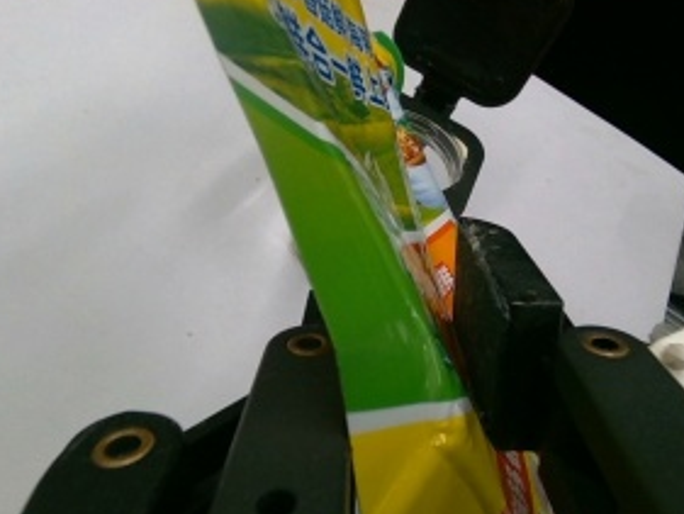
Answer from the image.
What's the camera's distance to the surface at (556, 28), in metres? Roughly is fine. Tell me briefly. Close to 0.24 metres.
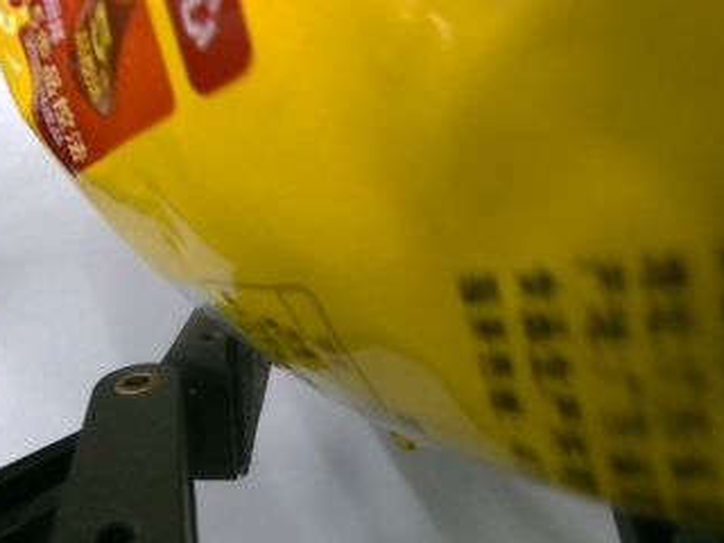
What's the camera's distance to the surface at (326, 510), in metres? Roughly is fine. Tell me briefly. Close to 0.12 metres.
